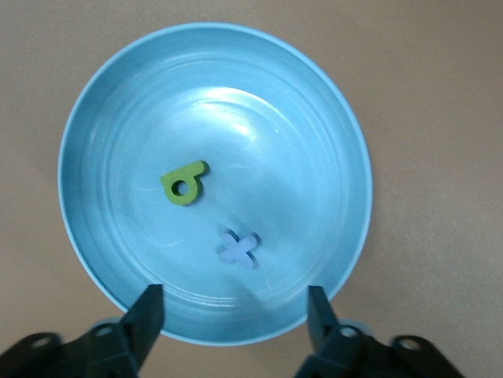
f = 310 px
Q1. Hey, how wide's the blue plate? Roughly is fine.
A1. 197 mm

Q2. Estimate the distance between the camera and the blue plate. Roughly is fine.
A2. 176 mm

